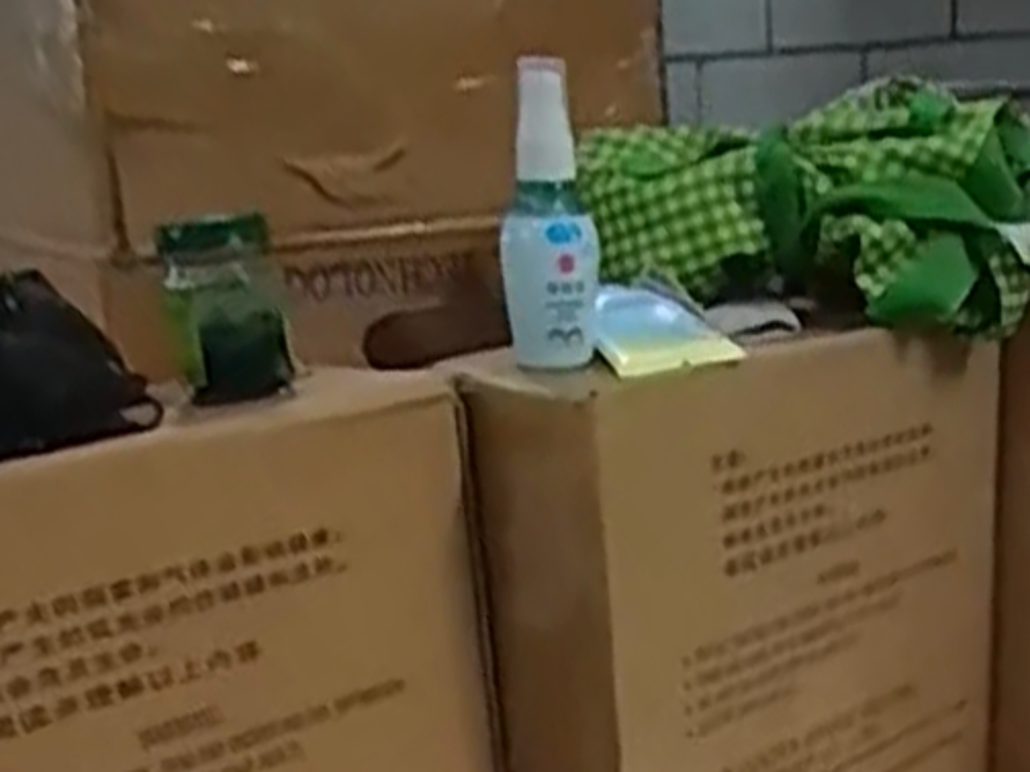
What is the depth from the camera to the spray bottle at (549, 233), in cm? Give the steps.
Edge pixels: (549, 56), (549, 371)
True size across the line of sight ~ 12.9 cm
Size in pixels = 371 - 56 = 315 px
Focal length ~ 1600 px
Distance from the camera = focal length * true size / size in pixels = 1600 * 12.9 / 315 = 65.5 cm
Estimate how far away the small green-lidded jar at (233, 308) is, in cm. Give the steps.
Edge pixels: (210, 216), (241, 402)
True size across the line of sight ~ 7.3 cm
Size in pixels = sqrt((241 - 210)**2 + (402 - 216)**2) = 189 px
Distance from the camera = focal length * true size / size in pixels = 1600 * 7.3 / 189 = 61.8 cm
